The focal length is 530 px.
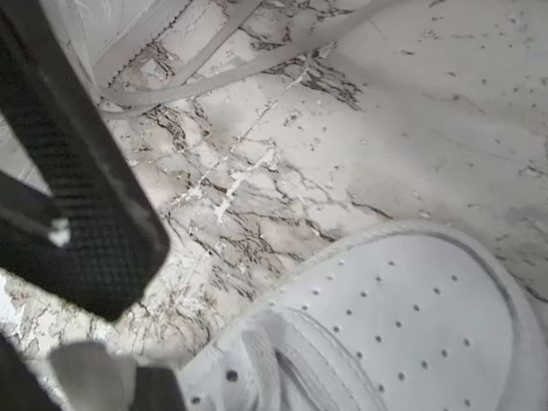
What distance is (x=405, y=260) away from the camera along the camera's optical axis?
204 millimetres

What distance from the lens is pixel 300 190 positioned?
10.76 inches

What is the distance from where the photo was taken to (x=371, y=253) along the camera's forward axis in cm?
20.7

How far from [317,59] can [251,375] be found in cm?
17.4

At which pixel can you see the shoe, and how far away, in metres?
(390, 372), 0.186 metres

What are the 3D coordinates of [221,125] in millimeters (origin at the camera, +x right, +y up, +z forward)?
(-29, 41, 291)

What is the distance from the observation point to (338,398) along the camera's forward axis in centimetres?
17.8

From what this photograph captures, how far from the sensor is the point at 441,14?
29.4 centimetres

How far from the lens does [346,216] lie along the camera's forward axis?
0.267 meters

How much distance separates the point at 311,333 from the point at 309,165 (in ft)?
0.350

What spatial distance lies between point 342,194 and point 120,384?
193 millimetres

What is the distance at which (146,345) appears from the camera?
259mm

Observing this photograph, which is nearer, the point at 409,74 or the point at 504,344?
the point at 504,344

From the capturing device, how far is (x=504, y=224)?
0.846 feet

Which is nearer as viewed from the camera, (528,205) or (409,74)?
(528,205)

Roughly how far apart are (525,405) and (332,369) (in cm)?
5.7

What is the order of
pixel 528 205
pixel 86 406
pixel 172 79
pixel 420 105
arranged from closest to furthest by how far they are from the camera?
pixel 86 406, pixel 528 205, pixel 420 105, pixel 172 79

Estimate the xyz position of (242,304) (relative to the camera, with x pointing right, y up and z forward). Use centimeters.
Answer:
(-1.7, -4.1, 25.9)
